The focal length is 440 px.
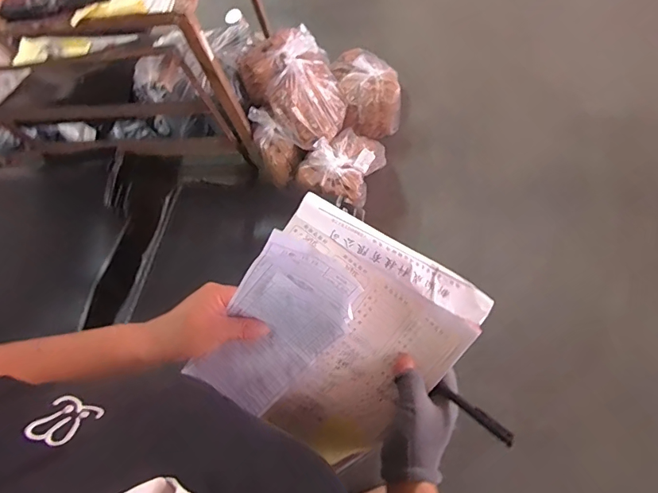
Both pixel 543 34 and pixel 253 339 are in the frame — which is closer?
pixel 253 339

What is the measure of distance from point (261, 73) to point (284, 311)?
1.201 m

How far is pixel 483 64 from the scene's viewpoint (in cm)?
197.5

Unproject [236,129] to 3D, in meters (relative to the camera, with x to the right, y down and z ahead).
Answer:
(-0.314, -0.397, 1.504)

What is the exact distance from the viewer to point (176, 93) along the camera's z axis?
146.5cm

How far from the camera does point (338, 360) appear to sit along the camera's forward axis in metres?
0.443

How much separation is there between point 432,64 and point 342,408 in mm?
1918

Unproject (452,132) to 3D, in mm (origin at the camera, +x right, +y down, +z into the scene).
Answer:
(442, -408, 1587)

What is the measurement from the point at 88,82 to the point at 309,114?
0.860 meters

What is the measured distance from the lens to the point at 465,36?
2000 millimetres

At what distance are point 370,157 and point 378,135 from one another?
28.3 centimetres

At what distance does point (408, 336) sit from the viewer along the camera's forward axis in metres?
0.437

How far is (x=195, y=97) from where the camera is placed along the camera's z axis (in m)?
1.477

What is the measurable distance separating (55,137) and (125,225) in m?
0.536

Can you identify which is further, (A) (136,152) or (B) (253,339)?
(A) (136,152)

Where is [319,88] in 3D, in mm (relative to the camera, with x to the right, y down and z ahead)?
(-33, -526, 1478)

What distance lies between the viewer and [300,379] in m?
0.442

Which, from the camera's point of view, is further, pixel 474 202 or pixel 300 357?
pixel 474 202

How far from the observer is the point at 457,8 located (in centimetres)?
203.6

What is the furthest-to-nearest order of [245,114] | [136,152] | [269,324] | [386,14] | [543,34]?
[386,14], [543,34], [136,152], [245,114], [269,324]

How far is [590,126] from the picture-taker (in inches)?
68.46

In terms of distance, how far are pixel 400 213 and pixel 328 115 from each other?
1.461ft

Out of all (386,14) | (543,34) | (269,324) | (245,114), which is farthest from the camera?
(386,14)
